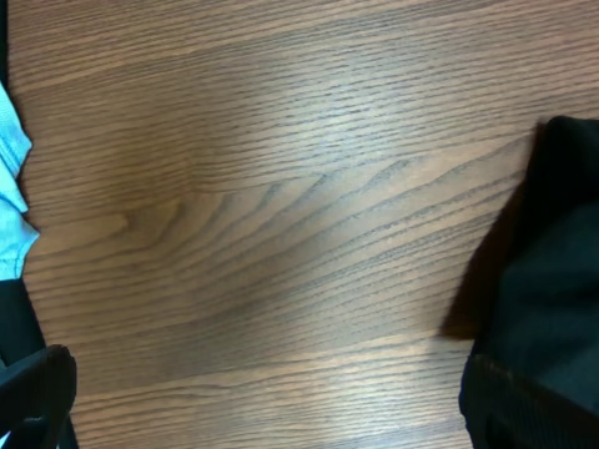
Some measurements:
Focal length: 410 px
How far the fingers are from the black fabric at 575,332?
I estimate 226 millimeters.
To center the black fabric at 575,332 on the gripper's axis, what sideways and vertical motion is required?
You'd move 177 millimeters right and 86 millimeters down.
